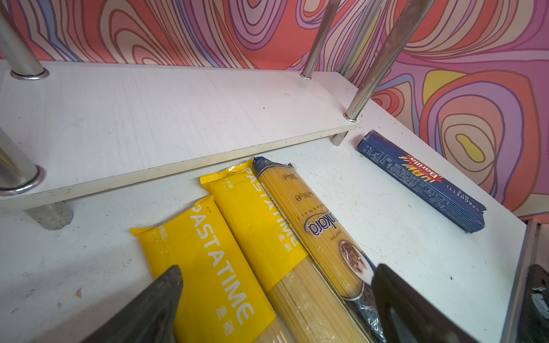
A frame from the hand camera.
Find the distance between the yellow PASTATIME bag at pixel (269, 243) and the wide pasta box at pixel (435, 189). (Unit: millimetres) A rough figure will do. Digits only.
374
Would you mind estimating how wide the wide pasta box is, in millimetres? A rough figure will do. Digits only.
60
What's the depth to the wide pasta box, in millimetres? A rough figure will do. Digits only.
393
